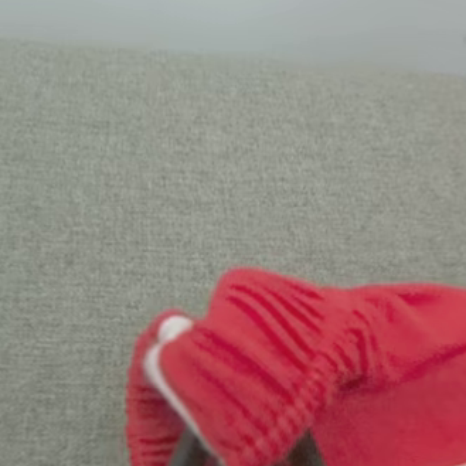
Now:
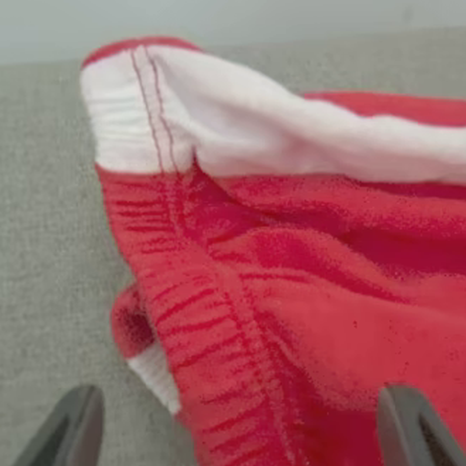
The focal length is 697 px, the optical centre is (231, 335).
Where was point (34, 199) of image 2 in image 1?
[9, 256]
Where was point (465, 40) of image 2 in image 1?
out of view
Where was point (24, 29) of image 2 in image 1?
out of view
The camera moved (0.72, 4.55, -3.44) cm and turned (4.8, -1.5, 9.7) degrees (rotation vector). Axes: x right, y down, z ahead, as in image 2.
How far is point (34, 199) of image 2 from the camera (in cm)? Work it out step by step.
Match in image 1: (9, 256)
Lens distortion: small
With the camera's turn undone = (9, 256) rotated by (-4.8, 1.5, -9.7) degrees = (25, 351)
Disparity in y = 351 - 199 = 152 px
Pixels from centre = 351 - 335 = 16 px
Depth = (focal length * move down - pixels from centre * move ahead) / disparity = (697 * 4.55 - 16 * (-3.44)) / 152 = (3171.35 - (-55.04)) / 152 = 3226.39 / 152 = 21.2 cm
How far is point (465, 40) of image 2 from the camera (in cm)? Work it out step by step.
Match in image 1: out of view, so can't triangulate
Depth ~ 29.3 cm
